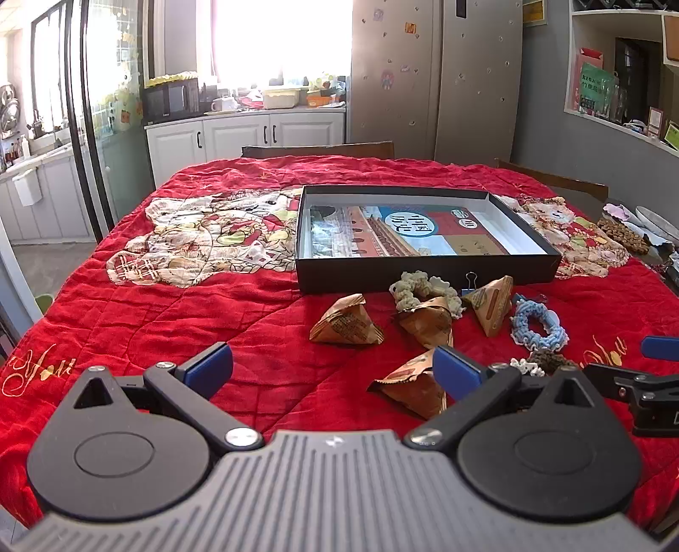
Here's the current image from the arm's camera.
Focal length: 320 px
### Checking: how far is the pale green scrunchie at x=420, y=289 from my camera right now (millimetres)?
I'd estimate 307 millimetres.

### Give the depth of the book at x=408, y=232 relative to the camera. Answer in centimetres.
Maybe 42.8 centimetres.

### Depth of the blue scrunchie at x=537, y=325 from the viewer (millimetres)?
Approximately 275 millimetres.

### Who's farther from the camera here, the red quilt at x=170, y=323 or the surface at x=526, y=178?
The surface at x=526, y=178 is farther.

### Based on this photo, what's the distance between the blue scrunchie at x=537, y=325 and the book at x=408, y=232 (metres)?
Close to 0.217 metres.

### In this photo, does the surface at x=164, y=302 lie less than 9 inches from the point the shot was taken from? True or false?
False

